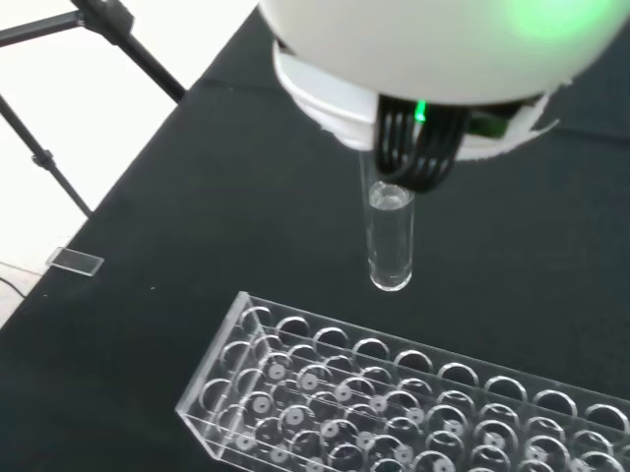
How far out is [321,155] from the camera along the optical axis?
1.774 feet

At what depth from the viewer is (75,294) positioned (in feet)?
1.552

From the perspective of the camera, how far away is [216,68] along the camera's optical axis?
0.650 meters

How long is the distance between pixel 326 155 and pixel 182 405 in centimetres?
28.1

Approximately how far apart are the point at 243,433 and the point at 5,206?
140.1 cm

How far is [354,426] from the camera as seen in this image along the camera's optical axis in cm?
37.3

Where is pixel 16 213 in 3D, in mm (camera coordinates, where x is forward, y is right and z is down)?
(1523, -756, -58)

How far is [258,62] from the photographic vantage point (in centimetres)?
64.7

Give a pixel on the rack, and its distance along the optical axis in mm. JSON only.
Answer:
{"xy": [395, 403], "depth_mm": 378}

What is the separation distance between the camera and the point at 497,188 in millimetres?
491

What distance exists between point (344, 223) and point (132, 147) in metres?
1.170

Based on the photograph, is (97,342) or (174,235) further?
(174,235)

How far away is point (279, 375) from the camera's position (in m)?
0.400

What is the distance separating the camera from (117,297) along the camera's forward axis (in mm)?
467

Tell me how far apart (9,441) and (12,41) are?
434mm

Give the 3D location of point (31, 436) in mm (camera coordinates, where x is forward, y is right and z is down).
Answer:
(401, -189, 132)

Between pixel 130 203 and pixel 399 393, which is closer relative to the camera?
pixel 399 393

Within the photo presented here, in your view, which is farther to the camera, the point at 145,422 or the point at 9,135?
the point at 9,135
